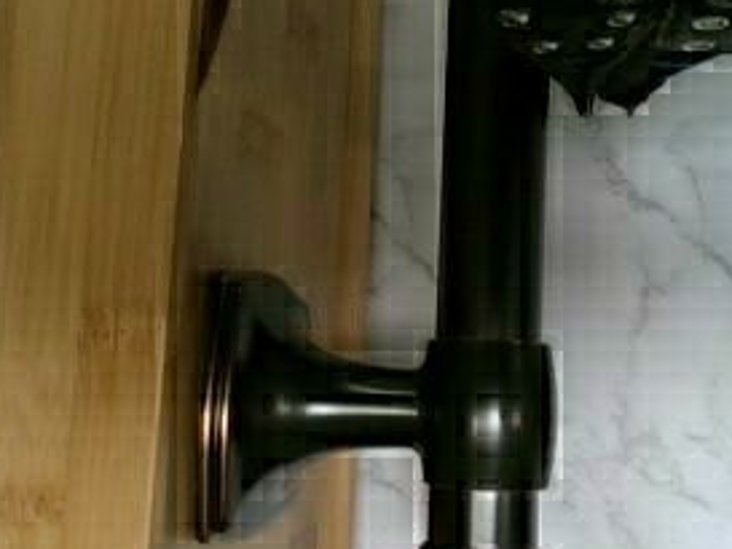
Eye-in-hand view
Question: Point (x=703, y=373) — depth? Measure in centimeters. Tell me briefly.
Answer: The estimated depth of point (x=703, y=373) from the camera is 21.3 centimeters.

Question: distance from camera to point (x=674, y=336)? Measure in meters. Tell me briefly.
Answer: Point (x=674, y=336) sits 0.216 meters from the camera.

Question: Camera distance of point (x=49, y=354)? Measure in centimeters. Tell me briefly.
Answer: The depth of point (x=49, y=354) is 12.4 centimeters.

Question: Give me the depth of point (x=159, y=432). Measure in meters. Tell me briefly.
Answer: Point (x=159, y=432) lies at roughly 0.120 meters from the camera.

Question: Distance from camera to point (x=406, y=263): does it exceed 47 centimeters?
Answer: No

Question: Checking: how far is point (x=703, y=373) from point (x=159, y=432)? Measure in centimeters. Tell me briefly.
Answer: Going straight from point (x=703, y=373) to point (x=159, y=432) covers 15.0 centimeters.

